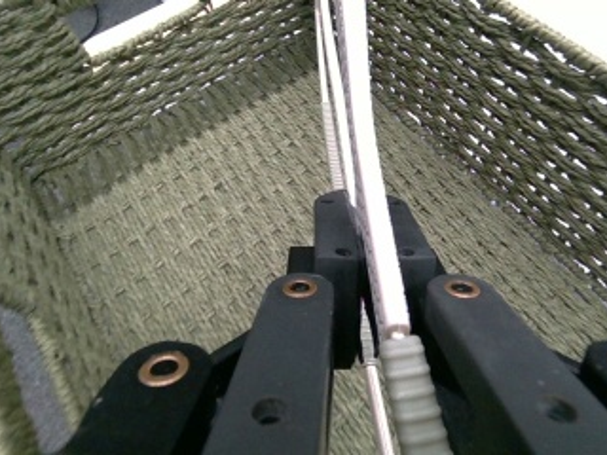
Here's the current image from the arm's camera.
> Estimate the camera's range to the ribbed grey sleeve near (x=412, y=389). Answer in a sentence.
The distance from the camera to the ribbed grey sleeve near (x=412, y=389) is 6.7 cm.
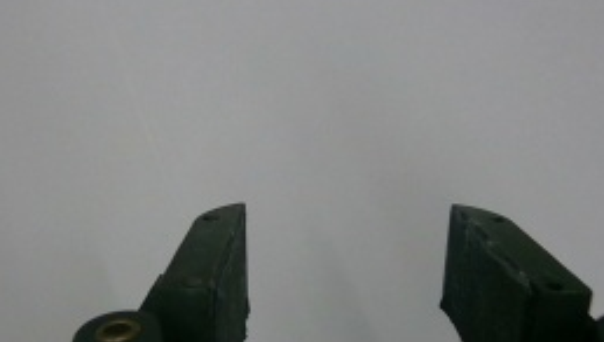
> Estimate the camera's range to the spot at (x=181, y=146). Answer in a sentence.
The distance from the camera to the spot at (x=181, y=146) is 22.7 cm.
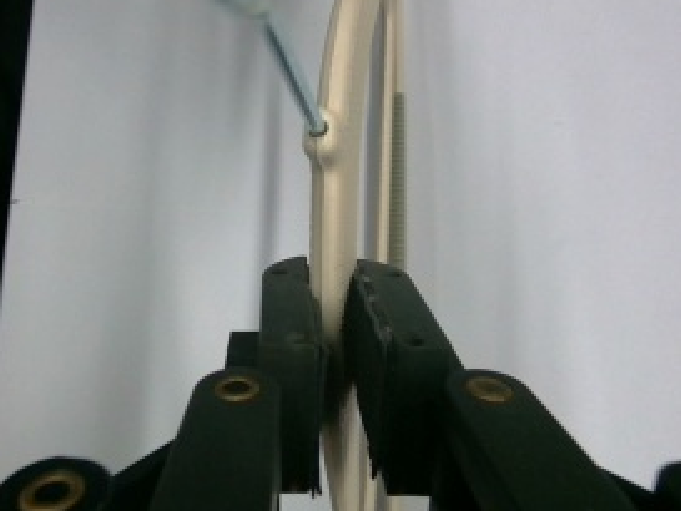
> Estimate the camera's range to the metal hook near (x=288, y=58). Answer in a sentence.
The distance from the camera to the metal hook near (x=288, y=58) is 22.7 cm.
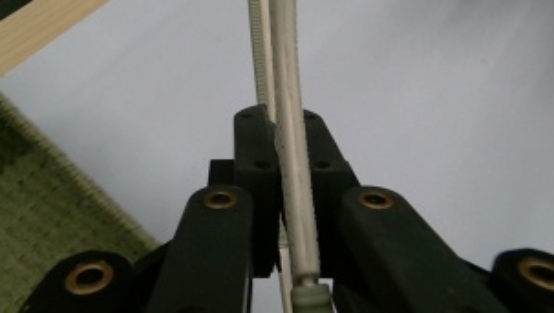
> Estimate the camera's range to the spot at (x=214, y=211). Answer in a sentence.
The distance from the camera to the spot at (x=214, y=211) is 7.3 cm.
